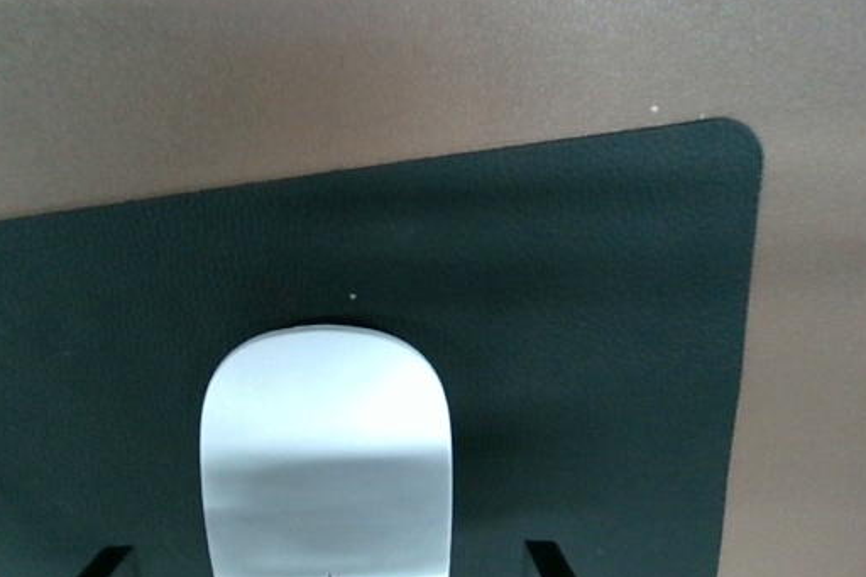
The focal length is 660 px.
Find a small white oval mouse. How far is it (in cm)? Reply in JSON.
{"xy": [327, 445], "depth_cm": 15.0}
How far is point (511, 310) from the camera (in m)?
0.154
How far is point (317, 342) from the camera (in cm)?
14.6
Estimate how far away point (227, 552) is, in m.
0.161
